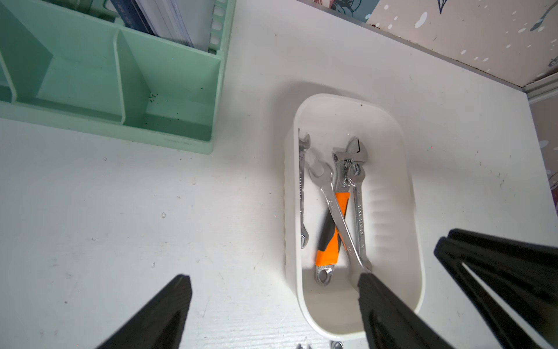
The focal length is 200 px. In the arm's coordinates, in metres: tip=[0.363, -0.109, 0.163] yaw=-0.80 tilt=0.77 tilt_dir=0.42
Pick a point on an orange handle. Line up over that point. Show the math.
Orange handle: pixel (330, 239)
Going straight down, the gripper lands at: (234, 246)
Error right in the picture ≈ 0.124 m
Error up in the picture ≈ 0.005 m
Picture right, in the arm's axes = (cos(yaw), sin(yaw)) = (cos(-0.80), sin(-0.80)) = (0.697, -0.717)
Picture up, in the arm's axes = (-sin(yaw), cos(yaw)) = (0.717, 0.697)
Move = error right * picture right + error up * picture up = 0.124 * (0.697, -0.717) + 0.005 * (0.717, 0.697) = (0.090, -0.085) m
Target = tip + move = (0.363, -0.109) + (0.090, -0.085) = (0.453, -0.194) m
Length of the move = sqrt(0.090^2 + (-0.085)^2) = 0.124 m
Lined up before the move (within 0.02 m)? 0.124 >= 0.02, so no
